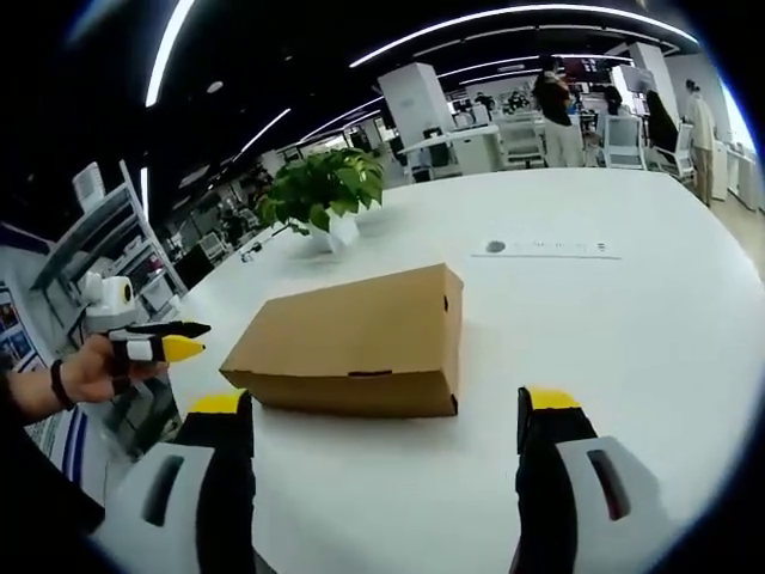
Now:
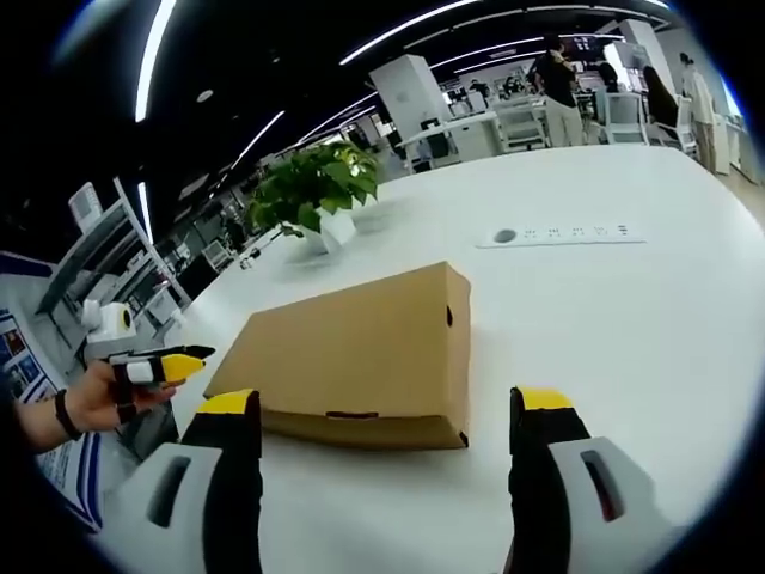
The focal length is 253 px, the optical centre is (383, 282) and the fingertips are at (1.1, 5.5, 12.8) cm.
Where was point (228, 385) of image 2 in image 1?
[243, 360]
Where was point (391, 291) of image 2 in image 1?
[394, 285]
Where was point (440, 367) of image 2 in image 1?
[439, 340]
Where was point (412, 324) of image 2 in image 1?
[417, 309]
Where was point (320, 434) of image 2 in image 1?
[325, 404]
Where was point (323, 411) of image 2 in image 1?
[343, 374]
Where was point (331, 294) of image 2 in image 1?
[338, 286]
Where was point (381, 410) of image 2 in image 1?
[393, 368]
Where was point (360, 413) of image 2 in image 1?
[375, 371]
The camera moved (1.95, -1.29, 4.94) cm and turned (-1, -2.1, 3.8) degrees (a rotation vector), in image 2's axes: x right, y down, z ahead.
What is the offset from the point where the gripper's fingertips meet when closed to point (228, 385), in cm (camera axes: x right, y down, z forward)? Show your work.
In image 1: (243, 360)
Lens distortion: too large to triangulate
Depth by eye ≈ 22.4 cm
Right of the camera ≈ -17.1 cm
Down from the camera ≈ 11.4 cm
From the fingertips = (right, down, depth) - fingertips = (-17.1, 11.4, 22.4) - (1.1, 5.5, 12.8) = (-18.2, 5.9, 9.6) cm
Would closing now pinch that exact spot? no
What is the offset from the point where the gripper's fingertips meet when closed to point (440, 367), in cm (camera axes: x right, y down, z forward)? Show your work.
In image 1: (439, 340)
Lens distortion: too large to triangulate
Depth by eye ≈ 14.3 cm
Right of the camera ≈ 3.4 cm
Down from the camera ≈ 5.1 cm
From the fingertips = (right, down, depth) - fingertips = (3.4, 5.1, 14.3) - (1.1, 5.5, 12.8) = (2.3, -0.4, 1.5) cm
Would closing now pinch that exact spot? no
